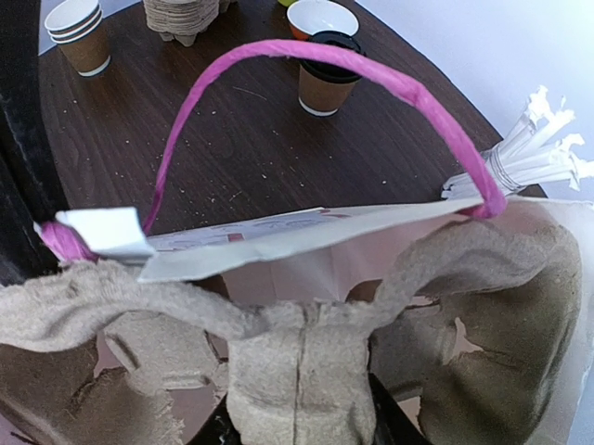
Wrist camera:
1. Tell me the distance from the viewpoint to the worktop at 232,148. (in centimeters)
39.3 cm
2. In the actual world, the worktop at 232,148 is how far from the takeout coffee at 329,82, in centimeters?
14.8 cm
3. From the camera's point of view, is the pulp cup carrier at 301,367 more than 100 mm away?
no
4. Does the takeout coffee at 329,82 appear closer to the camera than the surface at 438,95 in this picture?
yes
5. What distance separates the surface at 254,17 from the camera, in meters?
0.491 m
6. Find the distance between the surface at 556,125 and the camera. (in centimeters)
23.2 cm
